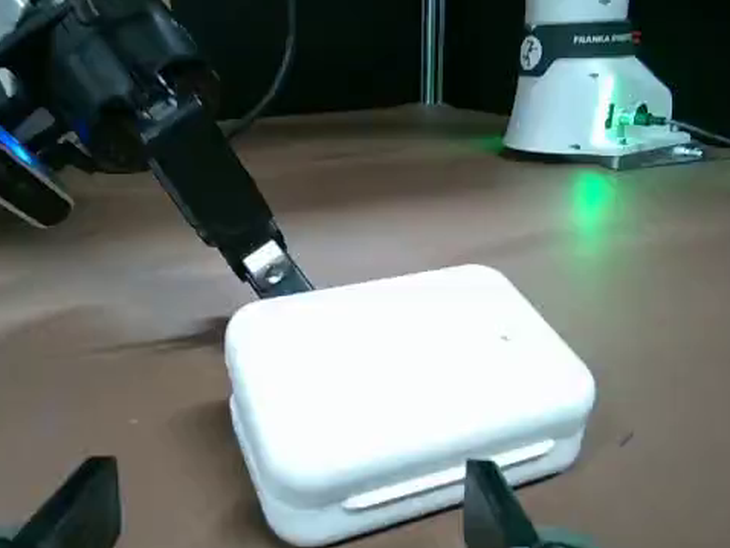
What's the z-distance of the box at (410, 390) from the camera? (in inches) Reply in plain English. It's 6.9 inches away.
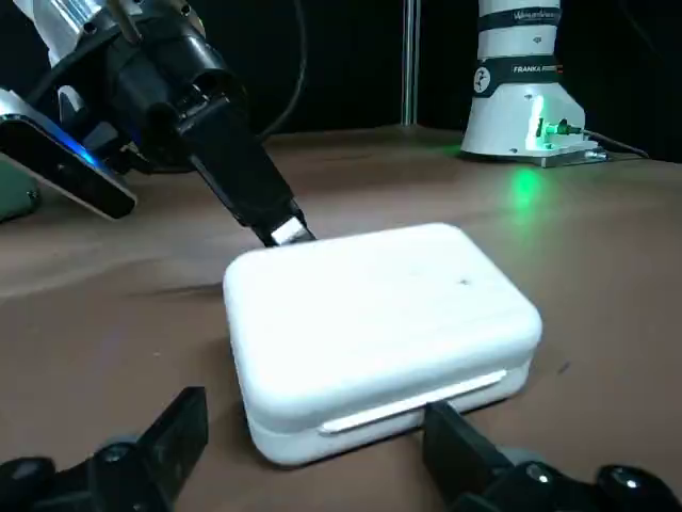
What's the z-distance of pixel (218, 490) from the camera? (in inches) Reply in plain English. It's 5.0 inches away.
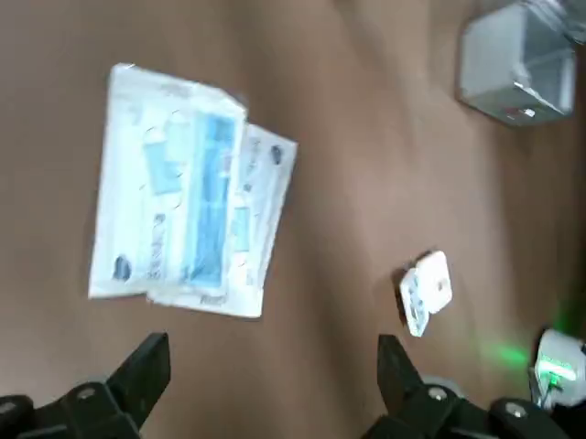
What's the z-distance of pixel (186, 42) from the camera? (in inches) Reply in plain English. It's 16.5 inches away.
